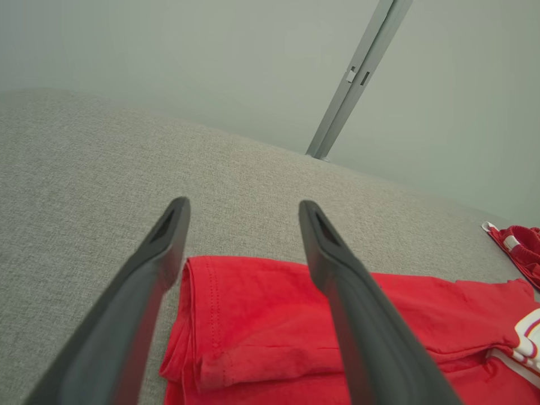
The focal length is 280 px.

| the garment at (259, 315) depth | 183 mm |
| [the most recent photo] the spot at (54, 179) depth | 221 mm |
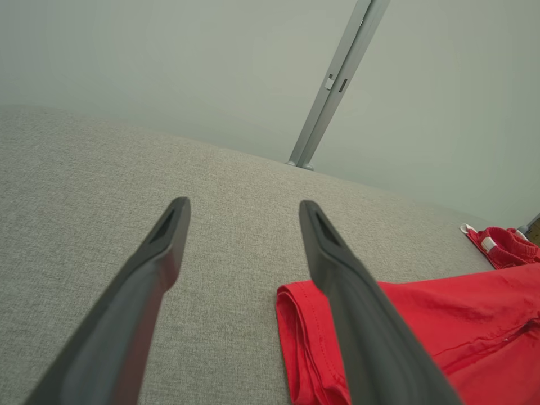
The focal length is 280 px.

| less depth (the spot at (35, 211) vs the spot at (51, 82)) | the spot at (35, 211) |
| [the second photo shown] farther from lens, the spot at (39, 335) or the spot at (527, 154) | the spot at (527, 154) |
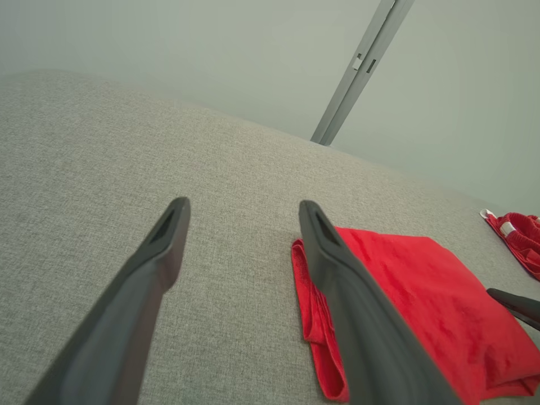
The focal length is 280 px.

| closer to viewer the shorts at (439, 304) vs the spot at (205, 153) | the shorts at (439, 304) |
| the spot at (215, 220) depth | 247 mm |
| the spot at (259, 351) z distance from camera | 189 mm |
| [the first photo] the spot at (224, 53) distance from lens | 571 mm |
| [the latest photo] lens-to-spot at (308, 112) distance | 742 mm |
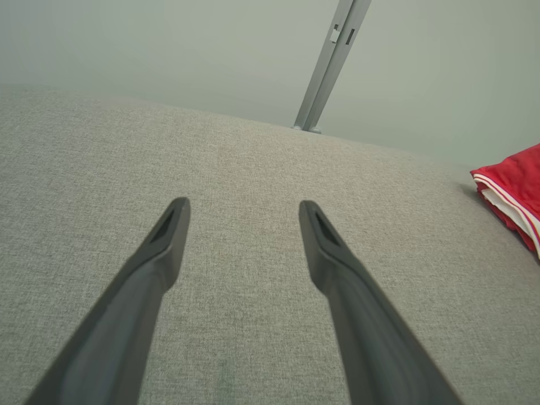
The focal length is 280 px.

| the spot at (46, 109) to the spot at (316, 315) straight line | 350 mm |
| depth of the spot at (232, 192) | 264 mm |
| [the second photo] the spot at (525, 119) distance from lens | 815 mm |
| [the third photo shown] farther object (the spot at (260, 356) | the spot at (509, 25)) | the spot at (509, 25) |
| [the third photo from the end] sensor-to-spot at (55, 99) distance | 533 mm |
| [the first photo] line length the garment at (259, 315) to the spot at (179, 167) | 188 mm |
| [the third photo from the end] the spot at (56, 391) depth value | 46 mm |
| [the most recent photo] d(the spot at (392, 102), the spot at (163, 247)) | 805 mm |
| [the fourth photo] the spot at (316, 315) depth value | 203 mm |
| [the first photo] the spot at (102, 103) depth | 353 mm |
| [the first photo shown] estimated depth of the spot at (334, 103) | 714 mm |
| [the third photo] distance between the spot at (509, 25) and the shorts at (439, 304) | 745 mm |
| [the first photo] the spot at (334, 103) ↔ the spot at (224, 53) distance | 307 mm |
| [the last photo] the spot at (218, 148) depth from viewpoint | 312 mm |
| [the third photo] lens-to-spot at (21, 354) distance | 133 mm |
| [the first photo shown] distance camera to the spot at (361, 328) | 70 mm |
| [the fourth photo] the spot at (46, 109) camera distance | 275 mm |
